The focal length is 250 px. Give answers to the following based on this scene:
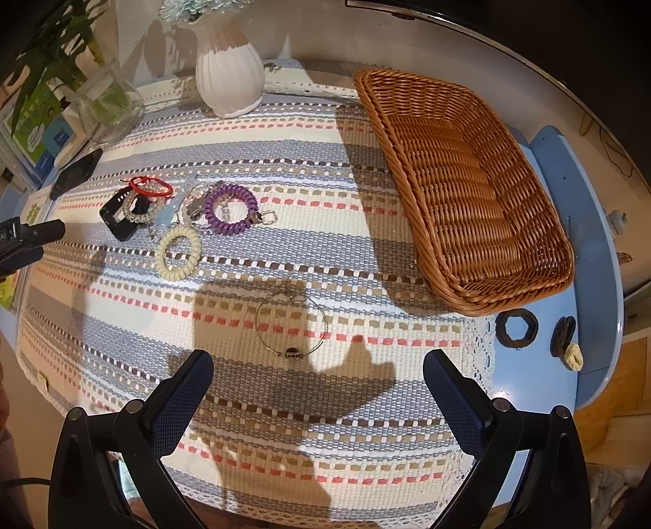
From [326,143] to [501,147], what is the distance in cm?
21.9

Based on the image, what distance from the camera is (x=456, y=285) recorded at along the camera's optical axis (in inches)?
5.56

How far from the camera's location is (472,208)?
0.215 metres

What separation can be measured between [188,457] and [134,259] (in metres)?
0.211

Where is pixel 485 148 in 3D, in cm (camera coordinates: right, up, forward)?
(21.0, 16.5, 23.8)

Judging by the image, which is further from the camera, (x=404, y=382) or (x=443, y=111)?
(x=443, y=111)

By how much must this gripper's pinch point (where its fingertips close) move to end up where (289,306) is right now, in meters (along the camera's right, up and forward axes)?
(-0.027, 0.013, 0.077)

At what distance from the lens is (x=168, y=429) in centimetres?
6.1

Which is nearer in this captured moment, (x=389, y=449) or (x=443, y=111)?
(x=389, y=449)

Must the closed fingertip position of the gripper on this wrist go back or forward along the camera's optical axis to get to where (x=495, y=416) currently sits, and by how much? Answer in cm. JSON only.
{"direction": "back", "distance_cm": 7.3}

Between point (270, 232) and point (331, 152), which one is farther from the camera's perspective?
point (331, 152)

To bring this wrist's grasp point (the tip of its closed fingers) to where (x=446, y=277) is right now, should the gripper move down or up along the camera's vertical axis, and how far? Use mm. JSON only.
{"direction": "up", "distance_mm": 37}

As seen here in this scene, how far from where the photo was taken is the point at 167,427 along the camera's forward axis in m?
0.061

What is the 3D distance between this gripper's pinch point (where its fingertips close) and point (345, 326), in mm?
73

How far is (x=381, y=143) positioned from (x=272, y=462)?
0.277 m

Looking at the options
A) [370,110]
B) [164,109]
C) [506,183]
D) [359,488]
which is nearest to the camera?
[359,488]

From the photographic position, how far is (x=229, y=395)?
18.1cm

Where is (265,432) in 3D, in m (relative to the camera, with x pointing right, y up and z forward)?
(-0.045, -0.125, 0.172)

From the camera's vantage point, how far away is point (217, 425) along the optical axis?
0.564 ft

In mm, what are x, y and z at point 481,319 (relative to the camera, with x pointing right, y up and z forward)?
(151, -39, 199)

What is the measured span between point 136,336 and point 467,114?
1.587 feet

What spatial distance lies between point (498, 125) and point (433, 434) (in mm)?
351

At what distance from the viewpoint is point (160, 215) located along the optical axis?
228mm

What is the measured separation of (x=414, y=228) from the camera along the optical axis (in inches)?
6.15

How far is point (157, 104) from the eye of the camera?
31.7cm

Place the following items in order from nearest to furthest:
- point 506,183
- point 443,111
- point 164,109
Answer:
1. point 506,183
2. point 443,111
3. point 164,109

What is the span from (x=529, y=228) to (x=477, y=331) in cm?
13.1
